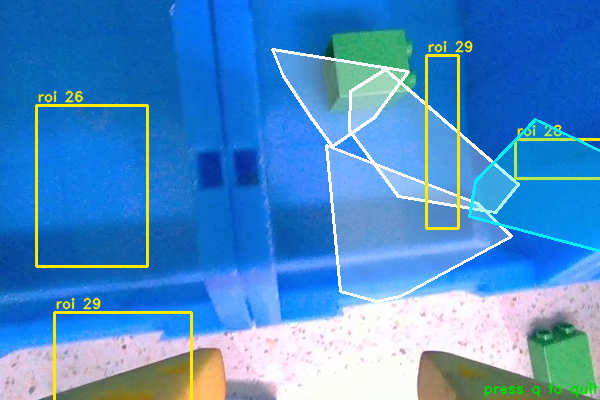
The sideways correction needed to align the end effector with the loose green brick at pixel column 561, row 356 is 152 mm to the right.
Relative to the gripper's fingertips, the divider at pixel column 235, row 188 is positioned 26 mm to the left, 30 mm up and 41 mm forward.
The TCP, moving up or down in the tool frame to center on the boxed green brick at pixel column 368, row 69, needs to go 54 mm up.
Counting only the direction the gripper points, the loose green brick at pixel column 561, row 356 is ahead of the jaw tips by 116 mm.
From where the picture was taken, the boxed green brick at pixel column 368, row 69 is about 198 mm away.
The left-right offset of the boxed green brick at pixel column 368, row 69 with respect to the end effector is 23 mm to the right.
